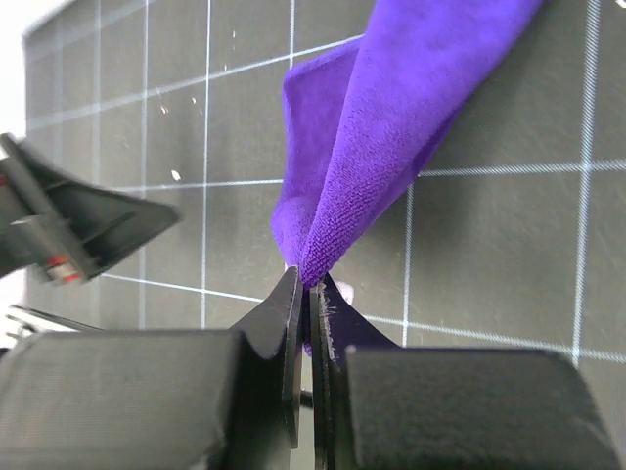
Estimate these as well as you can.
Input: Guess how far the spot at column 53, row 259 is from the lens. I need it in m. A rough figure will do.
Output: 0.25 m
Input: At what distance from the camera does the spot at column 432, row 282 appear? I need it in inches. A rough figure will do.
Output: 11 in
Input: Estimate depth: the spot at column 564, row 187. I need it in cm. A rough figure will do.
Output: 22 cm
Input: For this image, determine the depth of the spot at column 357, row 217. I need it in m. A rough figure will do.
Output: 0.14 m
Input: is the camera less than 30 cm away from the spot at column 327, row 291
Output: yes
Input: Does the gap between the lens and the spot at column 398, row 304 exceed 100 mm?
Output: yes
